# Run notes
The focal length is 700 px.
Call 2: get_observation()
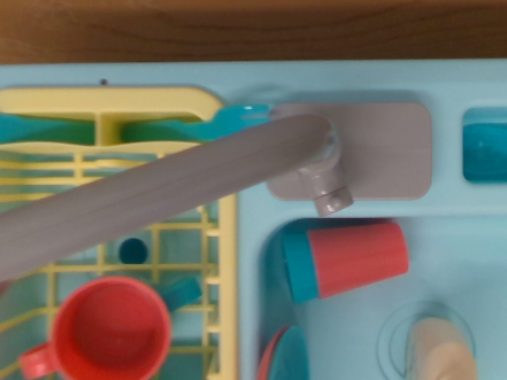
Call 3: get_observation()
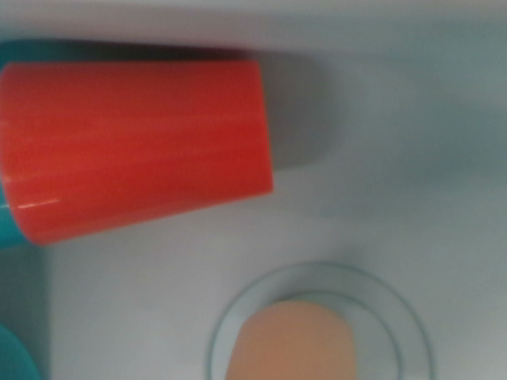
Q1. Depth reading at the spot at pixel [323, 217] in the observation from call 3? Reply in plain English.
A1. It's roughly 181 mm from the lens.

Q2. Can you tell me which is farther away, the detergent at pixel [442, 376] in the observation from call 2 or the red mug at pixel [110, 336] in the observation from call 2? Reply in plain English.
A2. the red mug

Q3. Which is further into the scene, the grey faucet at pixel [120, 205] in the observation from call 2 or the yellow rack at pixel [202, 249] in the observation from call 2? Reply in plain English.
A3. My answer is the yellow rack.

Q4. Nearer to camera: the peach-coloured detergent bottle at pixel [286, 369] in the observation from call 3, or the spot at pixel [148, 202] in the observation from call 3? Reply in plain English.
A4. That's the peach-coloured detergent bottle at pixel [286, 369] in the observation from call 3.

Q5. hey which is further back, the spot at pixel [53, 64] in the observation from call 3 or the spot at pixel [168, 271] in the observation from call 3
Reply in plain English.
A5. The spot at pixel [168, 271] in the observation from call 3 is further.

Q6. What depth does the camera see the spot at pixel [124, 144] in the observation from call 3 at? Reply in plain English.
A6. Depth: 146 mm.

